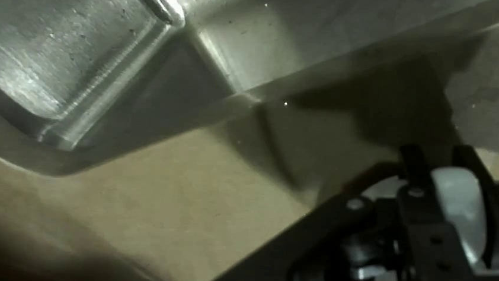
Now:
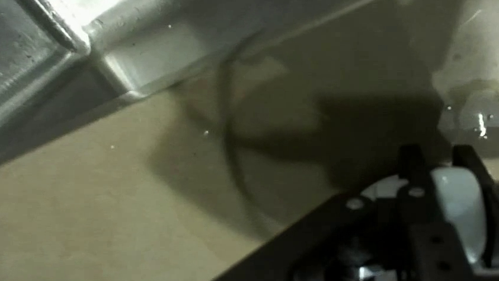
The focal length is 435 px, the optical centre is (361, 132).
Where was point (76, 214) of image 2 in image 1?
[196, 196]
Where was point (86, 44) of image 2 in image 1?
[181, 16]
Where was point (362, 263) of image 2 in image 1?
on the gripper
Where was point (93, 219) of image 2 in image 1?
[211, 202]
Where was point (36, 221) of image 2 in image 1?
[160, 200]
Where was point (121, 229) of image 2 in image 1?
[236, 212]
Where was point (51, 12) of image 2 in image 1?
out of view
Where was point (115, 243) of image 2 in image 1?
[228, 223]
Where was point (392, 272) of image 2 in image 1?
on the gripper
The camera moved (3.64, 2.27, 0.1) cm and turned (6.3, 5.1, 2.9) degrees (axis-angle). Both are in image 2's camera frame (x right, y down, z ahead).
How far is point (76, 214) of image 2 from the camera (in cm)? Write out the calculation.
Match in image 1: (196, 196)
Lens distortion: small
Without the rotation = (196, 196) rotated by (-6.3, -5.1, -2.9) degrees = (150, 259)
Disparity in x = 150 - 76 = 74 px
Pixels from centre = 150 - 361 = -211 px
Depth = (focal length × move right - pixels from centre × move ahead) / disparity = (435 × 3.64 - (-211) × 0.1) / 74 = (1583.4 - (-21.1)) / 74 = 1604.5 / 74 = 21.7 cm
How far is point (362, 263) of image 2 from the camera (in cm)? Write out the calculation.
Match in image 1: it moves with the camera, so can't triangulate
Estimated depth ≈ 12.1 cm
